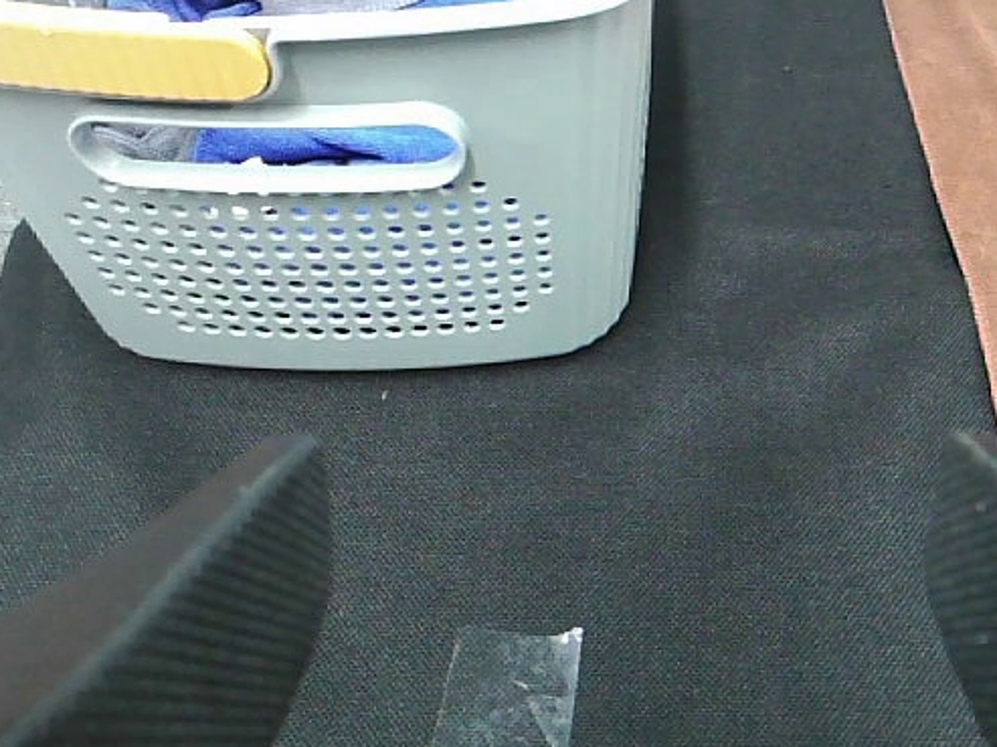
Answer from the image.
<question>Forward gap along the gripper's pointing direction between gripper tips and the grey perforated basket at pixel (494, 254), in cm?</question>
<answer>24.2</answer>
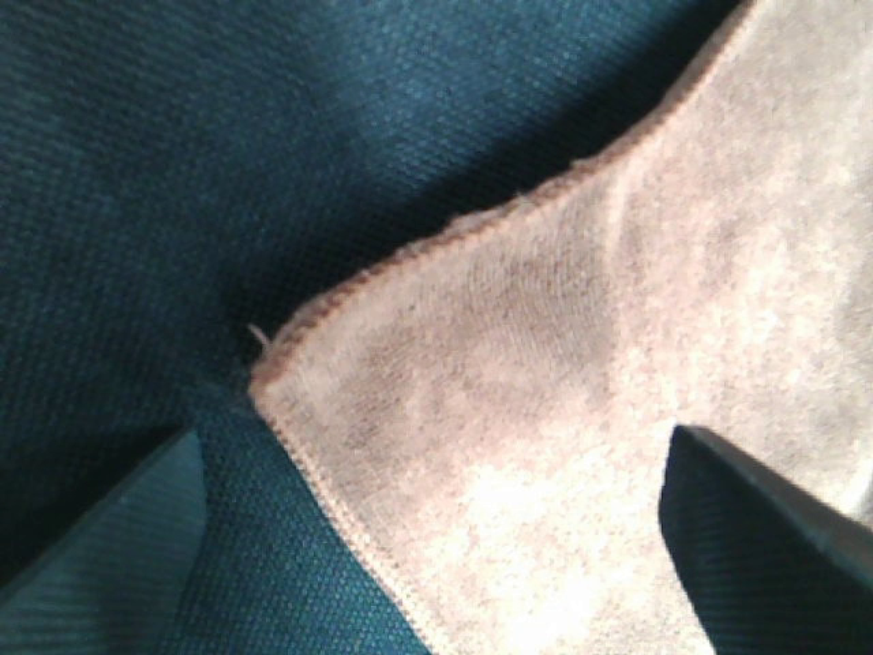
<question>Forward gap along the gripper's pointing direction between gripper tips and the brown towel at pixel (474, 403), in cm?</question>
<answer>1.5</answer>
